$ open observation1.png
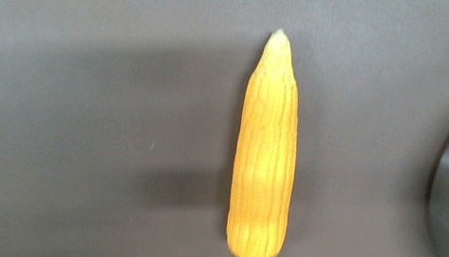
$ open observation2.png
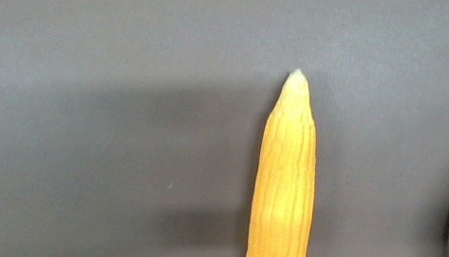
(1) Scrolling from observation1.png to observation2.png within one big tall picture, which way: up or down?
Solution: Up.
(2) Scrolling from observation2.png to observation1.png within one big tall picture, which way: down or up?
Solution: Down.
